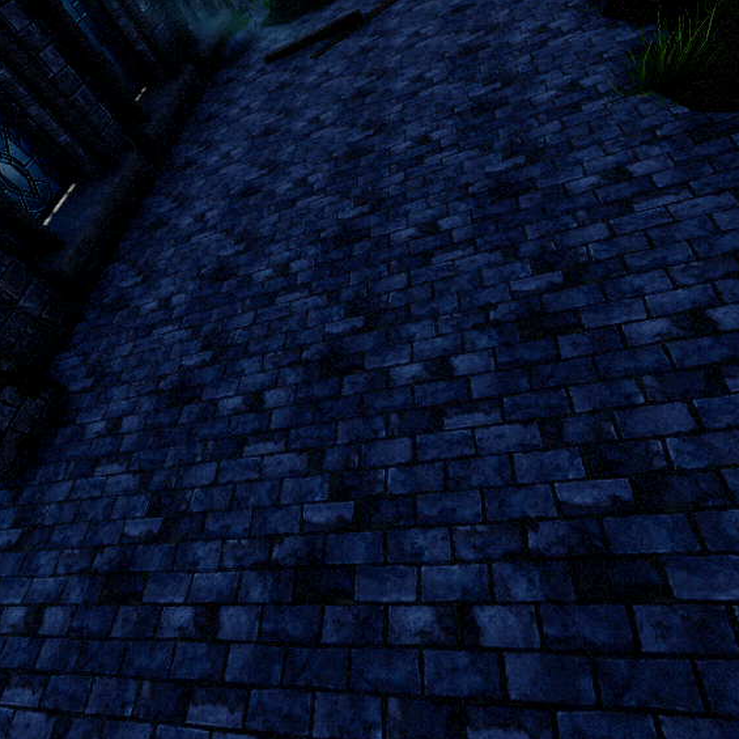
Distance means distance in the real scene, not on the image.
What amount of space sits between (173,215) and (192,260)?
4.65ft

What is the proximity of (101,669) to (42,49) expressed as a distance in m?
6.97

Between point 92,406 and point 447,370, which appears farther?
point 92,406

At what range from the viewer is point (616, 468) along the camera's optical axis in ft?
7.07

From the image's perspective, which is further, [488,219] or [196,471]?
[488,219]

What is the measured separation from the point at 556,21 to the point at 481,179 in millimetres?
2849

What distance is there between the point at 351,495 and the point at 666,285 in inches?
92.9

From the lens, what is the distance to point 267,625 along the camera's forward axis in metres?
2.38

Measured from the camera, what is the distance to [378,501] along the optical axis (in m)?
2.53

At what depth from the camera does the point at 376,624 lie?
2180mm

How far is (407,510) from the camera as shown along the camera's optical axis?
2436 mm

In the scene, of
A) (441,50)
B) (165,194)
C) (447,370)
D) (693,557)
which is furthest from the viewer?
(165,194)

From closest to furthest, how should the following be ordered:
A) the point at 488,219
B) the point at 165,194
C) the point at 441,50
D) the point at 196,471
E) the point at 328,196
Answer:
the point at 196,471
the point at 488,219
the point at 328,196
the point at 441,50
the point at 165,194

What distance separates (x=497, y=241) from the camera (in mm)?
3318

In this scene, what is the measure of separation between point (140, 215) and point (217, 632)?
19.6 ft

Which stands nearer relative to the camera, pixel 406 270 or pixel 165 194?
pixel 406 270

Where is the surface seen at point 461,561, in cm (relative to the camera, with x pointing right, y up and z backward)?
(48, -100, -219)

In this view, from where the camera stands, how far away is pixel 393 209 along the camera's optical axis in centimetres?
405

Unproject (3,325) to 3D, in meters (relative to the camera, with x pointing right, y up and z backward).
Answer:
(-3.86, 0.47, -4.43)

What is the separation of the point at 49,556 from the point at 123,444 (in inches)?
37.3

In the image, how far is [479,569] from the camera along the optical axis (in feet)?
7.02

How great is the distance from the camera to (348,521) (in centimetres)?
253

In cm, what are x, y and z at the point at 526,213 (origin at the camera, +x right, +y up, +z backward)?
(127, 126, -337)
